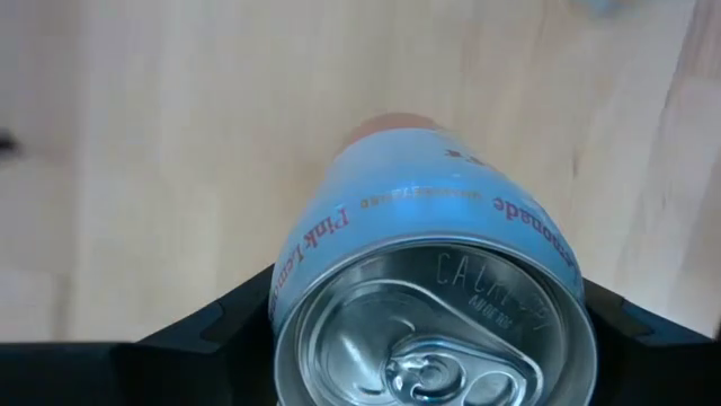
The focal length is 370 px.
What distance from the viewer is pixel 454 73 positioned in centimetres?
23.7

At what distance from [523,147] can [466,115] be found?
0.147 feet

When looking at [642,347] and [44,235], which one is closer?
[642,347]

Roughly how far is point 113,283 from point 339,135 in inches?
7.41

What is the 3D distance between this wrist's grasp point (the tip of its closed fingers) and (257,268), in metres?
0.169

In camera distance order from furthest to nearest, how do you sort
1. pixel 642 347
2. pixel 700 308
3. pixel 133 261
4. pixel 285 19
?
pixel 700 308 > pixel 133 261 > pixel 285 19 > pixel 642 347

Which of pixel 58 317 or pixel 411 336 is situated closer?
pixel 411 336

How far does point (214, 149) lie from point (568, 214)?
9.72 inches

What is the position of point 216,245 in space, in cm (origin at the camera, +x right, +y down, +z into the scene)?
(-10.1, 2.6, 25.0)

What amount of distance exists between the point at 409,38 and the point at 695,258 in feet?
0.859

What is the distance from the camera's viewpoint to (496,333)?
0.073 metres

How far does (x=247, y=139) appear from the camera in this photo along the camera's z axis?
23.9 centimetres

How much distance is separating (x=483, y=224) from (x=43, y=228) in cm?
29.8

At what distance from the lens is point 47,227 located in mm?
244

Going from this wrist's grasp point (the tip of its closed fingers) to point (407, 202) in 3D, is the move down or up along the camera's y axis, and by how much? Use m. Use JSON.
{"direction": "up", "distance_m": 0.020}

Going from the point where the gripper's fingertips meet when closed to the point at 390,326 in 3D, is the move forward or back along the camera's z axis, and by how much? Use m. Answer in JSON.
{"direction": "back", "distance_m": 0.038}

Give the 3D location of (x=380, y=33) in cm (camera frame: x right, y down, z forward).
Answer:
(1.0, -11.0, 23.1)

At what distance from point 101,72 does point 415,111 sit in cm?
20.2

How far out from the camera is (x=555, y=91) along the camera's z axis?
241mm

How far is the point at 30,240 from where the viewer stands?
0.245m

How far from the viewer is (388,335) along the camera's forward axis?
72 millimetres

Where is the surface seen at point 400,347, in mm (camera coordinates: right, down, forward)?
(7, 28, 71)

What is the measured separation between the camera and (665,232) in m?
0.261

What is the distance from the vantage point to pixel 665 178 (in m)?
0.254

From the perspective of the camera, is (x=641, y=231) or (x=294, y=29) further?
(x=641, y=231)

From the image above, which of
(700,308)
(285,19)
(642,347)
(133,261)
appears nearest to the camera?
(642,347)

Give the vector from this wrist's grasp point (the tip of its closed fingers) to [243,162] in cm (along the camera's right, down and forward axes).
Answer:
(-9.0, -4.8, 13.2)
